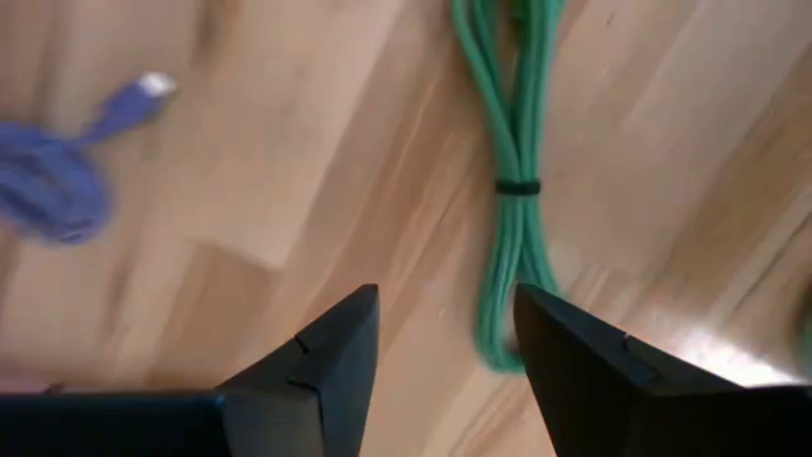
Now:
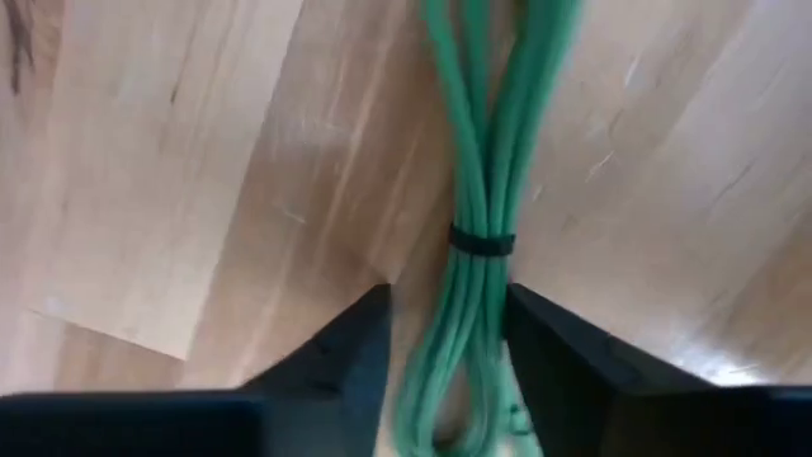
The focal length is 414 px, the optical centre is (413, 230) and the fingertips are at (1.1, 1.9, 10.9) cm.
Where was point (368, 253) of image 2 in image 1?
[425, 189]
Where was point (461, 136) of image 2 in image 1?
[490, 108]
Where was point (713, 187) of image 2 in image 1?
[659, 152]
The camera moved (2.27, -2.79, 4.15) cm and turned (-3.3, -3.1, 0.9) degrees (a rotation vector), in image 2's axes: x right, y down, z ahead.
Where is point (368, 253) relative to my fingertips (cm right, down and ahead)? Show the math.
In image 1: (425, 189)
Lens distortion: small
With the camera's turn undone = (425, 189) rotated by (3.3, 3.1, -0.9) degrees = (447, 164)
Shift in y = 164 - 253 = -89 px
Pixels from centre = 164 - 230 = -66 px
Depth = (focal length * move down - pixels from centre * move ahead) / shift = (414 * (-2.79) - (-66) * 4.15) / (-89) = (-1155.06 - (-273.9)) / (-89) = -881.16 / (-89) = 9.9 cm
Right of the camera = (x - centre x) * depth / focal length = (368 - 413) * 9.9 / 414 = -1.1 cm
Down from the camera = (y - centre y) * depth / focal length = (253 - 230) * 9.9 / 414 = 0.6 cm
From the fingertips = (right, down, depth) - fingertips = (-1.1, 0.6, 9.9) - (1.1, 1.9, 10.9) = (-2.2, -1.3, -1.0) cm
Would the fingertips close on that exact spot? maybe
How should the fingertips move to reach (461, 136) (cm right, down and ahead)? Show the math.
In image 1: (490, 108)
Lens distortion: small
With the camera's turn undone = (490, 108) rotated by (3.3, 3.1, -0.9) degrees = (513, 79)
Shift in y = 79 - 136 = -57 px
Pixels from centre = 79 - 230 = -151 px
Depth = (focal length * move down - pixels from centre * move ahead) / shift = (414 * (-2.79) - (-151) * 4.15) / (-57) = (-1155.06 - (-626.65)) / (-57) = -528.41 / (-57) = 9.3 cm
Right of the camera = (x - centre x) * depth / focal length = (461 - 413) * 9.3 / 414 = 1.1 cm
Down from the camera = (y - centre y) * depth / focal length = (136 - 230) * 9.3 / 414 = -2.1 cm
From the fingertips = (right, down, depth) - fingertips = (1.1, -2.1, 9.3) - (1.1, 1.9, 10.9) = (0.0, -4.0, -1.6) cm
Would the fingertips close on that exact spot? no
